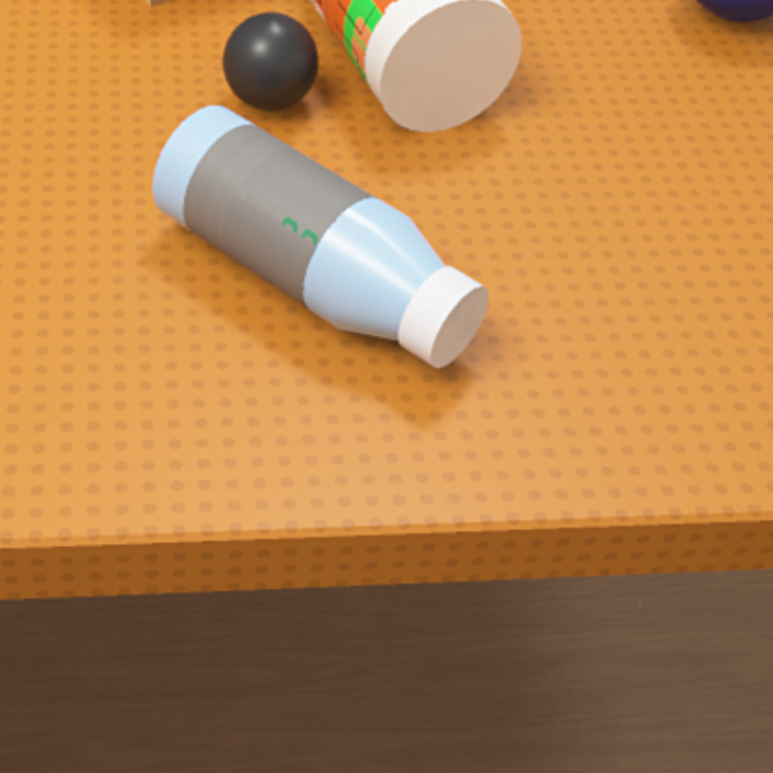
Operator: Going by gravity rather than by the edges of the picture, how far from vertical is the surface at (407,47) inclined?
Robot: About 1 deg.
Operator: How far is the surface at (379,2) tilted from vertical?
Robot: About 39 deg.
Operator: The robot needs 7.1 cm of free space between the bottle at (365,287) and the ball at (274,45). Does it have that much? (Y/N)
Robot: N.
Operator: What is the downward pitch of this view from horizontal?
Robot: About 46 deg.
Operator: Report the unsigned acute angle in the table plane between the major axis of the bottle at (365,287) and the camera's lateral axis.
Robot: About 39 deg.
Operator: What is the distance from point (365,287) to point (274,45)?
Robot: About 13.2 cm.
